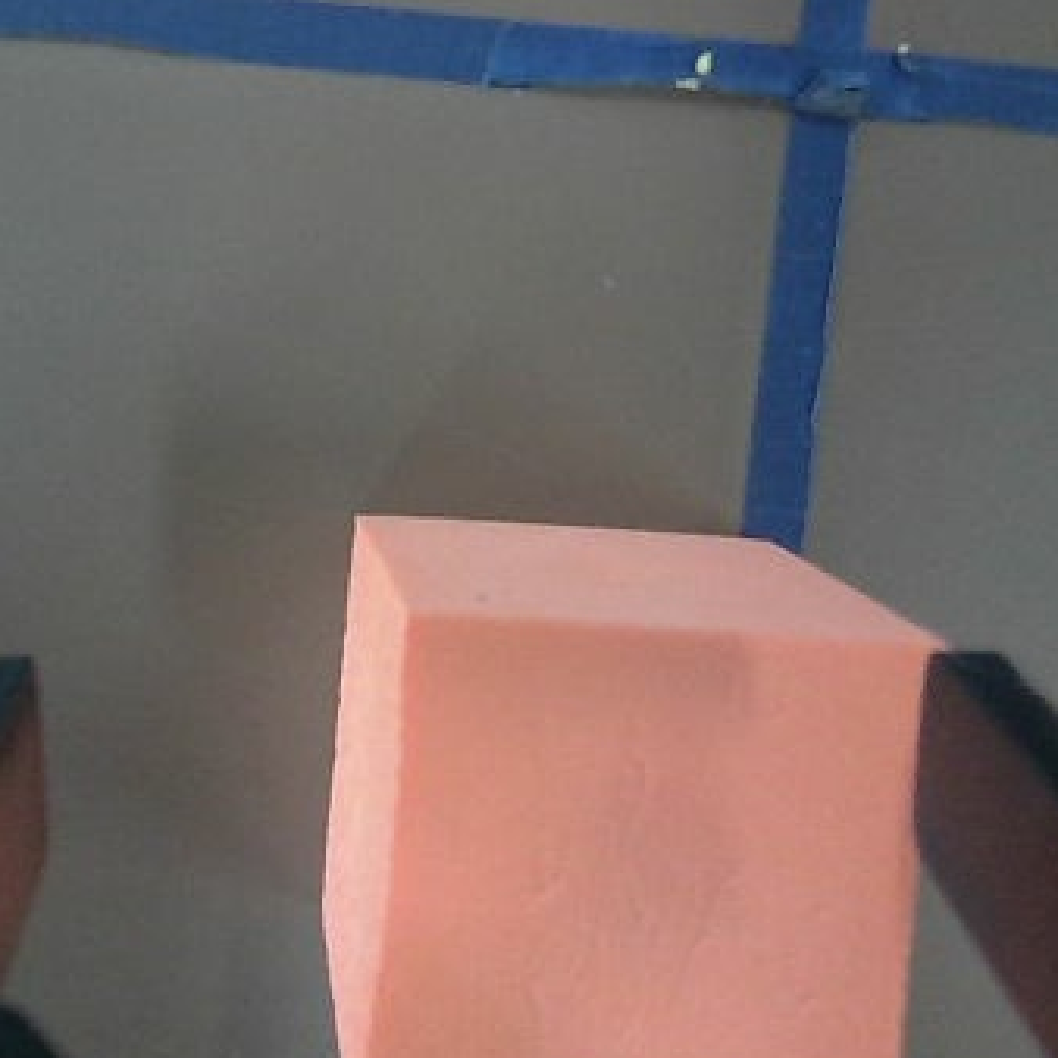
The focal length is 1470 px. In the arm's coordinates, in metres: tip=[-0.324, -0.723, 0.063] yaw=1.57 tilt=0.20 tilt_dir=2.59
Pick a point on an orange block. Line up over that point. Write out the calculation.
Orange block: pixel (618, 871)
Where the gripper would land: (475, 698)
Offset right in the picture ~ 0.015 m
Offset up in the picture ~ -0.019 m
Picture right, in the arm's axes = (cos(yaw), sin(yaw)) = (cos(1.57), sin(1.57)) = (0.001, 1.000)
Picture up, in the arm's axes = (-sin(yaw), cos(yaw)) = (-1.000, 0.001)
Move = offset right * picture right + offset up * picture up = 0.015 * (0.001, 1.000) + (-0.019) * (-1.000, 0.001) = (0.019, 0.015) m
New position = tip + move = (-0.324, -0.723) + (0.019, 0.015) = (-0.305, -0.708) m
Distance to move = sqrt(0.019**2 + 0.015**2) = 0.024 m
Lined up to begin with (within 0.02 m)? 0.024 >= 0.02, so no
